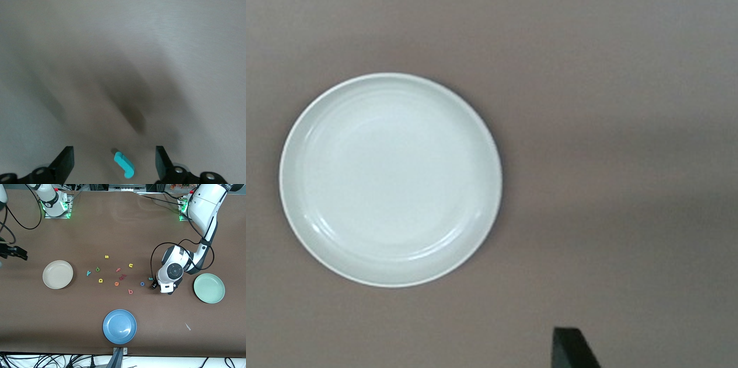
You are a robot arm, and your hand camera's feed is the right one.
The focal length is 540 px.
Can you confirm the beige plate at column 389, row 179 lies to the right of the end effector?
no
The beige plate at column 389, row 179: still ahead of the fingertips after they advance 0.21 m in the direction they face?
yes
